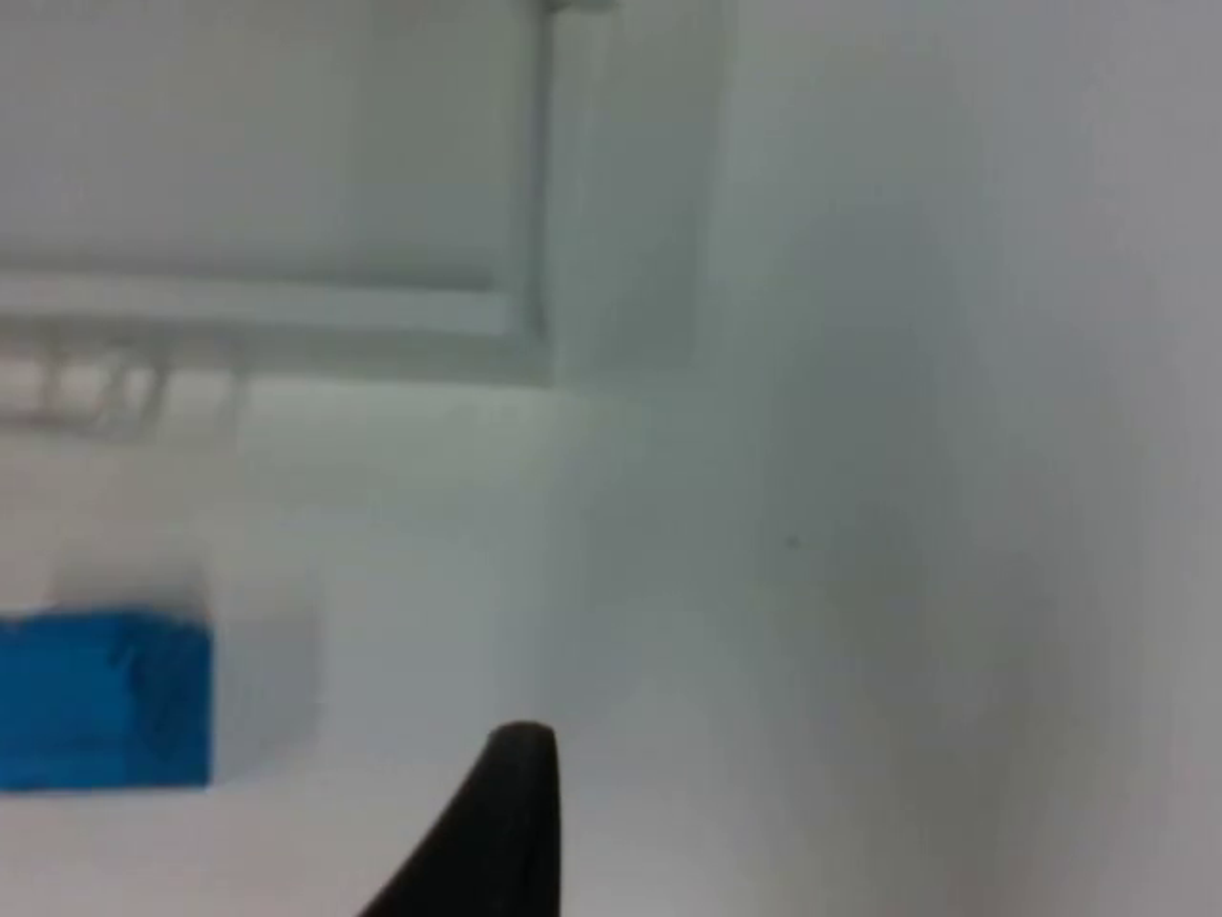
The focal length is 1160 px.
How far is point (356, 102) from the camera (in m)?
0.410
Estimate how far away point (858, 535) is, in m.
0.359
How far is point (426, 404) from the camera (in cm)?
38.0
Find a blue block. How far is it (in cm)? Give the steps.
Location: (107, 686)
Endpoints: (106, 610), (106, 788)
Size in the image = 788 - 610 = 178 px
True size: about 4.6 cm
Distance = focal length * true size / size in the image = 1160 * 4.6 / 178 = 30.0 cm
